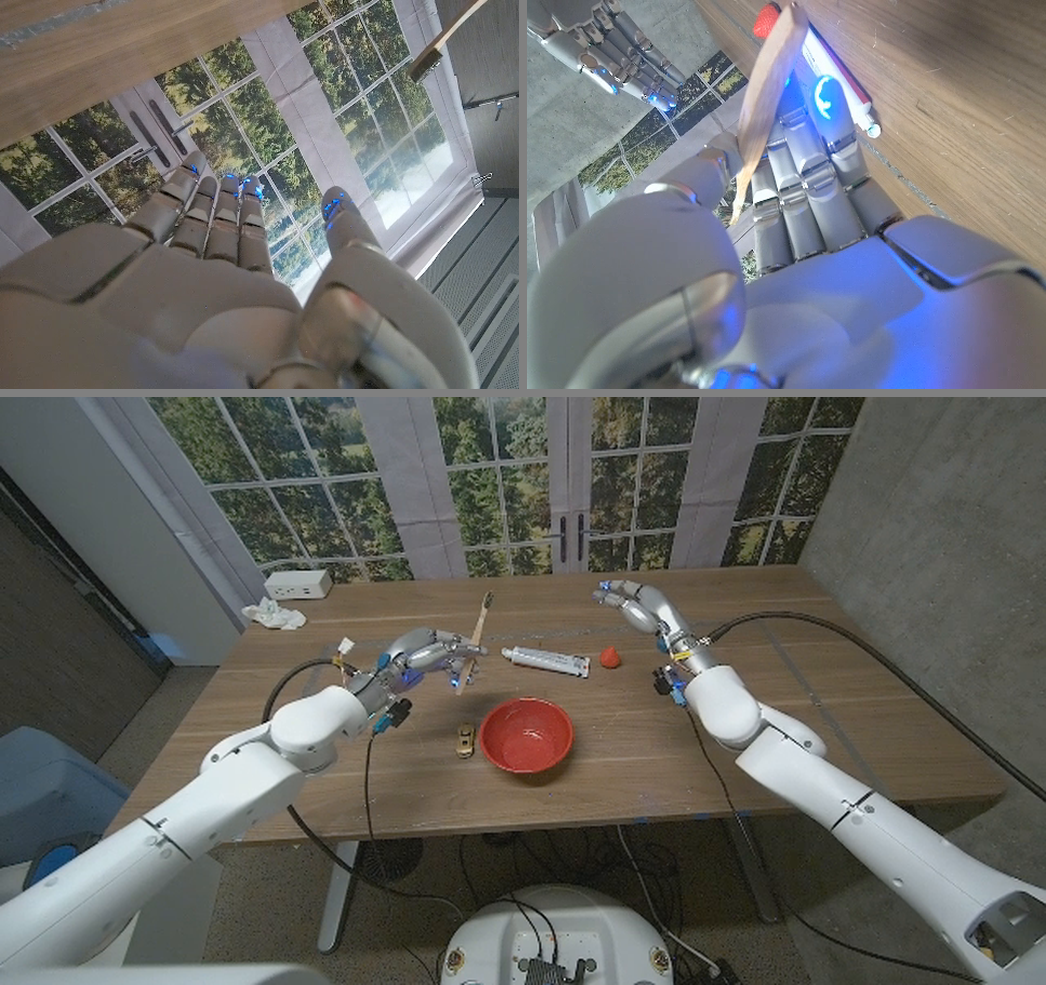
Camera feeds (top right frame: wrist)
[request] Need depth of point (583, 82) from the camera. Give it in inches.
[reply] 32.9 in
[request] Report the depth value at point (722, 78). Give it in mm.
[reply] 947 mm
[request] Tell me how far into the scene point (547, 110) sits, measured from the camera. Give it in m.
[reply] 0.836 m
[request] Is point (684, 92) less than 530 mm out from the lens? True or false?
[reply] False
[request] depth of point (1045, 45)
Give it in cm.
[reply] 13.2 cm
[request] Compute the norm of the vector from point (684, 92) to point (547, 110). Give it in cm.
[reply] 41.2 cm
